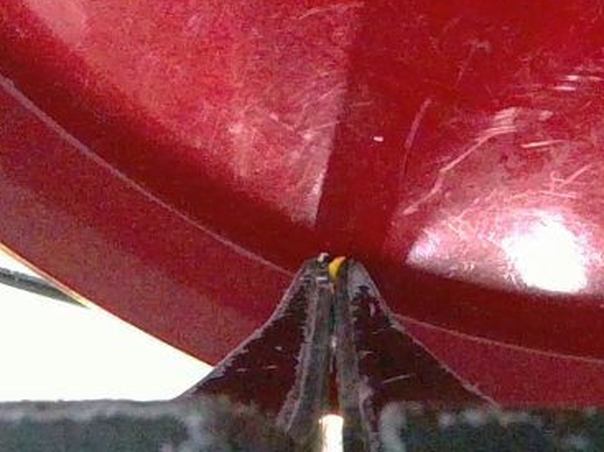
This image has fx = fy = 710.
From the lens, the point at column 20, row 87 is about 13.1 cm away.
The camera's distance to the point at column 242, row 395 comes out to 8.0 cm.
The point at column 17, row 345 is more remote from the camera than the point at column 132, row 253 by 8.3 cm.
